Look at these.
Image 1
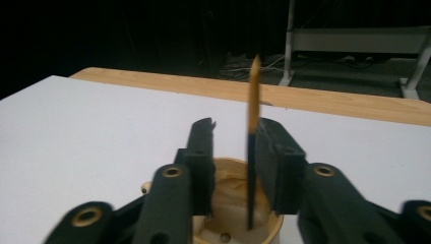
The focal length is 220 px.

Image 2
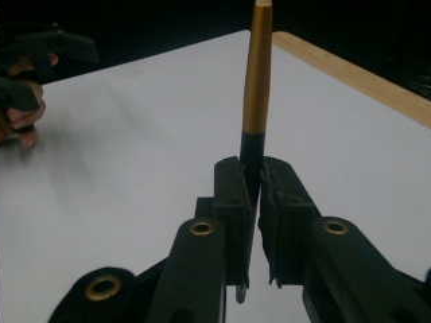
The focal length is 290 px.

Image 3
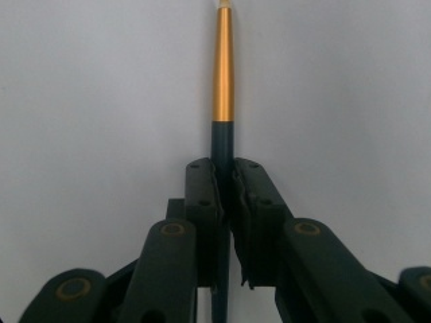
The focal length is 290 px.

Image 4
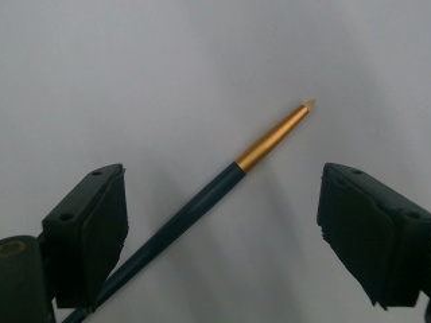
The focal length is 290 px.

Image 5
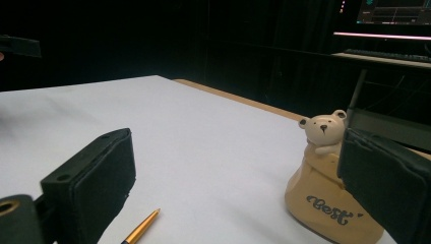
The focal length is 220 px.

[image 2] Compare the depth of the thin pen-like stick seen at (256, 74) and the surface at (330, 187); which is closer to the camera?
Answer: thin pen-like stick seen at (256, 74)
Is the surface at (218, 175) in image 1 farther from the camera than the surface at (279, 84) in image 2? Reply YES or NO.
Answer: NO
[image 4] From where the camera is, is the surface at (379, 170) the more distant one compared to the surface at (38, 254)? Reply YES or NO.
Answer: YES
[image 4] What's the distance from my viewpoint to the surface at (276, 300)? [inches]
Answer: 5.2
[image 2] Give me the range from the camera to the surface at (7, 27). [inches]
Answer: 12.4
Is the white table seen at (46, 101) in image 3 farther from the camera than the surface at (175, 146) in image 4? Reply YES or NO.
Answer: NO
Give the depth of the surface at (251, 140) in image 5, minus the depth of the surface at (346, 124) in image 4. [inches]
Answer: 8.8
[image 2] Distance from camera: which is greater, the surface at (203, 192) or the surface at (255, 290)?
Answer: surface at (203, 192)
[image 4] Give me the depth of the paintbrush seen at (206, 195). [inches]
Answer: 4.8
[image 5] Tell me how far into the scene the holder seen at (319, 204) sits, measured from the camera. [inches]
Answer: 7.2
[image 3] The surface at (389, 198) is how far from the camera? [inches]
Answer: 4.6
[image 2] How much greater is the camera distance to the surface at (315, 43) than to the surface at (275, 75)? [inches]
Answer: 40.7
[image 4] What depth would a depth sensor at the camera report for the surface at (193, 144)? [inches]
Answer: 4.9
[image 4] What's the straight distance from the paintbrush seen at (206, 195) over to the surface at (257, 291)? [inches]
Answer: 1.9
